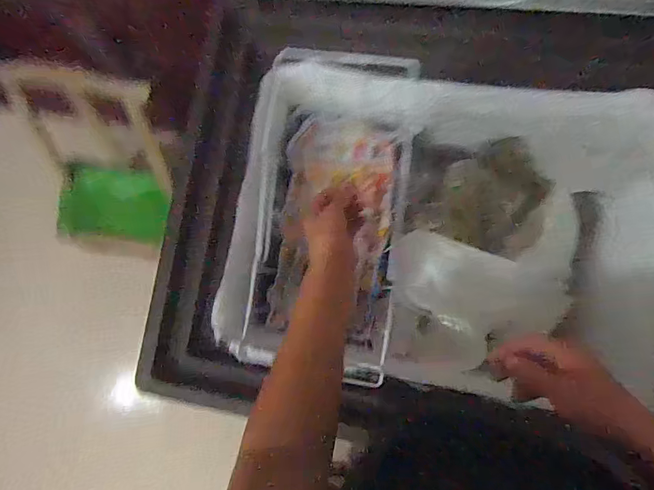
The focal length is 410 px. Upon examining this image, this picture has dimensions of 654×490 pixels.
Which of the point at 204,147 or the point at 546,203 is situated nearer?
the point at 204,147

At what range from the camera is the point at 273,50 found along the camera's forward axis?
21.45 inches

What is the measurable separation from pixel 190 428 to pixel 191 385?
0.051m

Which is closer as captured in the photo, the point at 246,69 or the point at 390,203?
the point at 246,69

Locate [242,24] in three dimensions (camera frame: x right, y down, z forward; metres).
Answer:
(-0.106, -0.277, 0.509)

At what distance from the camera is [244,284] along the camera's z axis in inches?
22.15

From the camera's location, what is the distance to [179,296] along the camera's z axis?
0.512 meters

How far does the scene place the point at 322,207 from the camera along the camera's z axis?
2.327 feet

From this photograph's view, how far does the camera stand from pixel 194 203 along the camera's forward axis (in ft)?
1.720

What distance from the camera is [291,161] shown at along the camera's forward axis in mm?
687

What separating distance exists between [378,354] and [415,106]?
1.277 ft

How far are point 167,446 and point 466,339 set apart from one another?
39.6 centimetres

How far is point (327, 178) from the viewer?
710 millimetres

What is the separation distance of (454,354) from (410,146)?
33.5 centimetres

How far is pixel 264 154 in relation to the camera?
0.569 metres

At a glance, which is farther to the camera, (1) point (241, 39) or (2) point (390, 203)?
(2) point (390, 203)

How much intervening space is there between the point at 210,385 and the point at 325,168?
39.3cm

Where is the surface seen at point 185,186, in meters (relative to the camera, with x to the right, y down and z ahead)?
(-0.181, -0.075, 0.518)

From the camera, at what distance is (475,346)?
1.792ft

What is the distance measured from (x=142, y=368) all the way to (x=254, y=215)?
0.241 meters

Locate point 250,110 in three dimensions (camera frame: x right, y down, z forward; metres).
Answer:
(-0.103, -0.181, 0.549)
